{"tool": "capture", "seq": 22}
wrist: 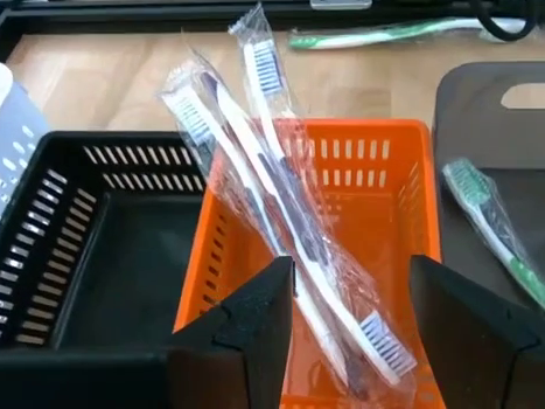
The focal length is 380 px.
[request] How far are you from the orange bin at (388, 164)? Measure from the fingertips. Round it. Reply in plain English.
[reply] Around 12 centimetres to the orange bin at (388, 164).
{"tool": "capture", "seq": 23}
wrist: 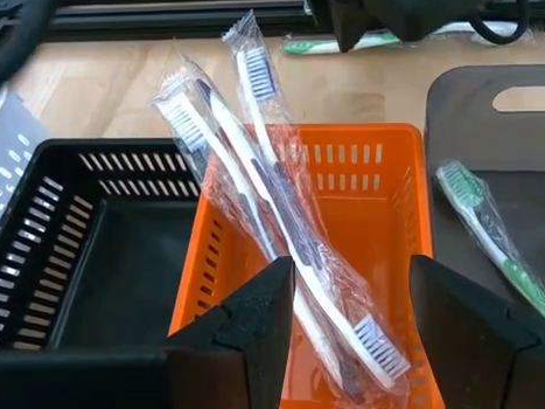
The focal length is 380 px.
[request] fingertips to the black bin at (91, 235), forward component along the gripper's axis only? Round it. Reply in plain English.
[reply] 13 centimetres in the pointing direction.
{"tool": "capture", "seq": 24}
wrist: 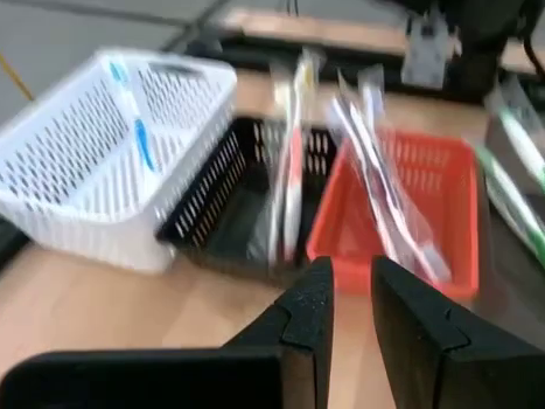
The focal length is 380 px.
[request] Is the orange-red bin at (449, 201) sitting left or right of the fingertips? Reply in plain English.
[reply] Right, I think.
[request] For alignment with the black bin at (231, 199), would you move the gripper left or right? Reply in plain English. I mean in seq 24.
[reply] That's left.
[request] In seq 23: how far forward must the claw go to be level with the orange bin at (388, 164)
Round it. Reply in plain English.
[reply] Close to 12 centimetres.
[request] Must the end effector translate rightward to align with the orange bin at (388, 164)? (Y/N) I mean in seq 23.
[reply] Y
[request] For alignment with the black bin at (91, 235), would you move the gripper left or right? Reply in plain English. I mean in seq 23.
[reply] Left, I think.
